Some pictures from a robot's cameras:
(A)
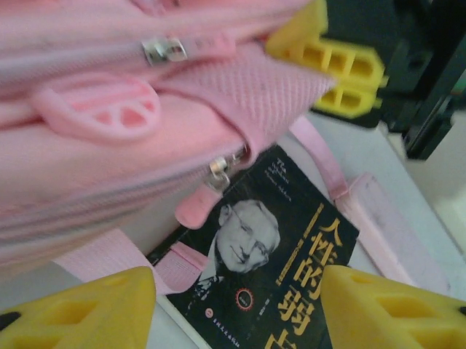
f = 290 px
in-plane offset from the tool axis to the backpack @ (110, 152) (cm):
left 4.1 / up 3.8
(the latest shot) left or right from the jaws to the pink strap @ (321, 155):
right
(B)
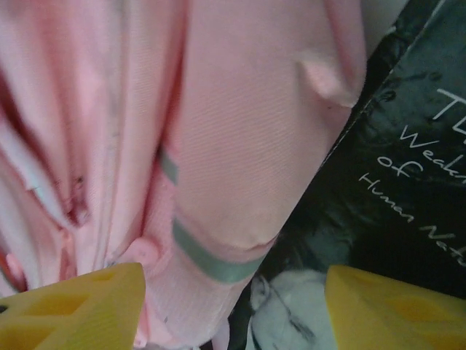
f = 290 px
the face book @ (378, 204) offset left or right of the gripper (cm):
right 4.3
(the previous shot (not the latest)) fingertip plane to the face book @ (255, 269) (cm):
10.6
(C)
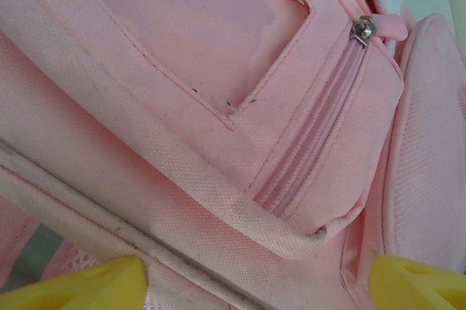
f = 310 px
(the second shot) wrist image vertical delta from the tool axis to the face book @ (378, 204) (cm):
up 2.6
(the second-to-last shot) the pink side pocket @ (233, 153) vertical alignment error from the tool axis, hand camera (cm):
up 4.4
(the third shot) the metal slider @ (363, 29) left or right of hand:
right
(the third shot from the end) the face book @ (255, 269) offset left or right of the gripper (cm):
right 1.5
